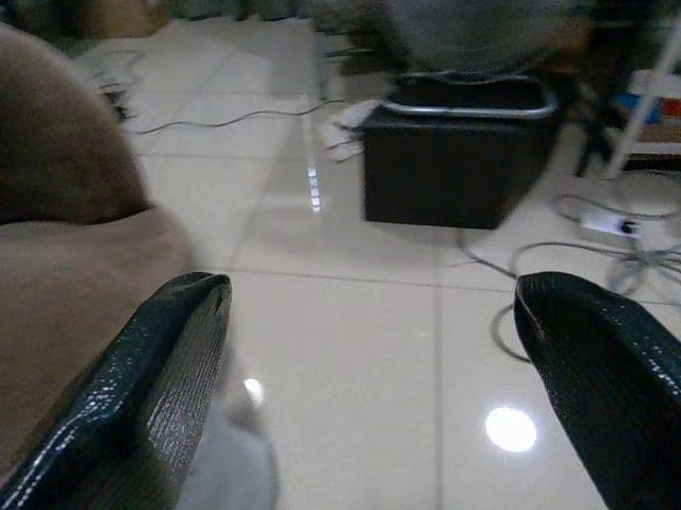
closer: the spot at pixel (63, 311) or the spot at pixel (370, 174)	The spot at pixel (63, 311).
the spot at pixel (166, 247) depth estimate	27 inches.
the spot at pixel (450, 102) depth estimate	38 inches.
